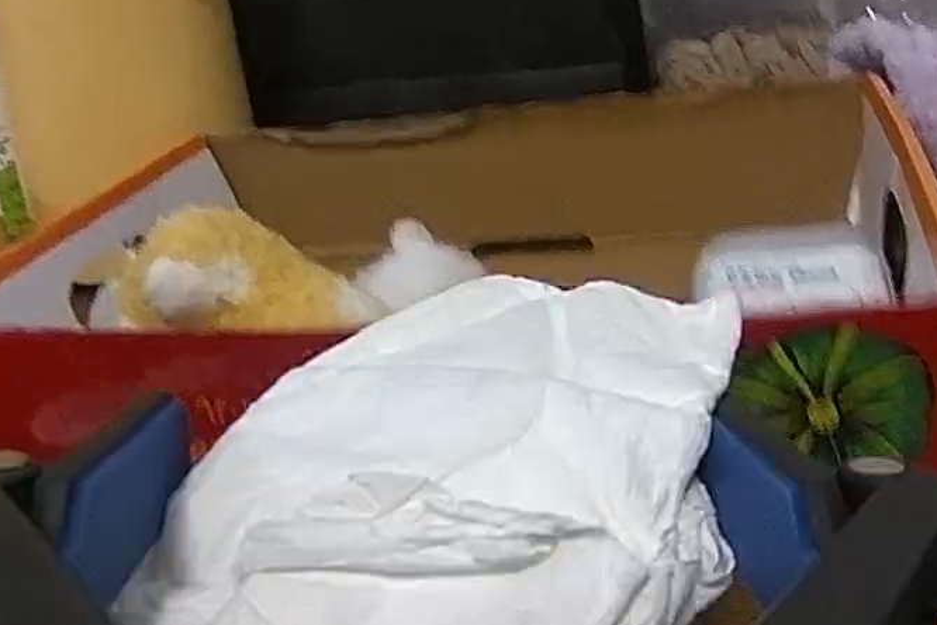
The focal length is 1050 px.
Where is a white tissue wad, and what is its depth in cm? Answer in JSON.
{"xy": [464, 504], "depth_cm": 11.2}
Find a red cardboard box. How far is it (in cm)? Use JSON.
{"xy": [614, 187], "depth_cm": 46.7}
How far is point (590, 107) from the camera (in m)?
0.456
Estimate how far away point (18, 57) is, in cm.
51.8
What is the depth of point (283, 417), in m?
0.128
